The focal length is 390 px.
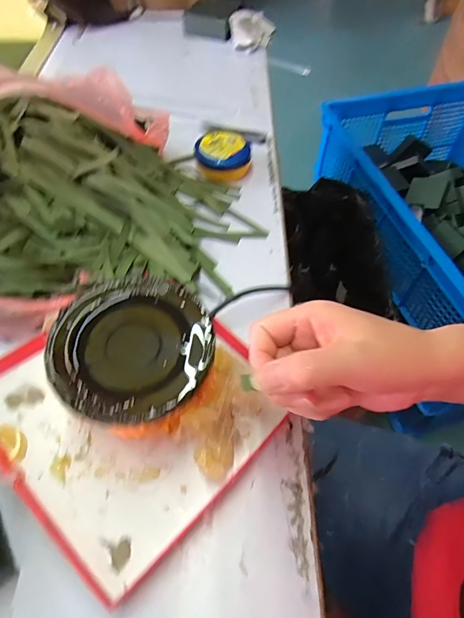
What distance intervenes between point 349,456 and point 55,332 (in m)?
0.337

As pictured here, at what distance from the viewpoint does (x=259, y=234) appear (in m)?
0.457

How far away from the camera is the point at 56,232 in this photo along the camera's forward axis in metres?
0.430

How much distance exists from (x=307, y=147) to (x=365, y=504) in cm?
169.0

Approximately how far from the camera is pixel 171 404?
25.2 cm

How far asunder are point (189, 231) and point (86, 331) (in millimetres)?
186

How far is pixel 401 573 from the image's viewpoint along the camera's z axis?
0.377m

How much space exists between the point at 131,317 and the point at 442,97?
122.5 centimetres

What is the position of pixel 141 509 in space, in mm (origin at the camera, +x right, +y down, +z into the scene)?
(-66, 147, 288)

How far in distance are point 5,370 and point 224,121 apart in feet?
1.478

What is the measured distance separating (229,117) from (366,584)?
599 mm

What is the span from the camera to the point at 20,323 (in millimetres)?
366

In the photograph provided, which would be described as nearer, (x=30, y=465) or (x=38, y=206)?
(x=30, y=465)

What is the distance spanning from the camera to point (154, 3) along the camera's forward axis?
7.275 ft

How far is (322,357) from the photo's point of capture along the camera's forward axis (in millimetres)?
223

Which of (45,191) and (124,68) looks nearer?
(45,191)

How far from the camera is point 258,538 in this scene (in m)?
0.282

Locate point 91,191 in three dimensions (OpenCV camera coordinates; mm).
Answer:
(-158, -132, 443)

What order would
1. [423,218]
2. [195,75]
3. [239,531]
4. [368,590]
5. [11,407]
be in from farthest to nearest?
[423,218]
[195,75]
[368,590]
[11,407]
[239,531]

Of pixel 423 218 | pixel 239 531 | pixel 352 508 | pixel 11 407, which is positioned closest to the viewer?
pixel 239 531

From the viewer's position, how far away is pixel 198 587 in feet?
0.857

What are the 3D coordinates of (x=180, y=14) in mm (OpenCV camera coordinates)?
(-99, -574, 765)

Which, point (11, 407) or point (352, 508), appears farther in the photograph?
point (352, 508)
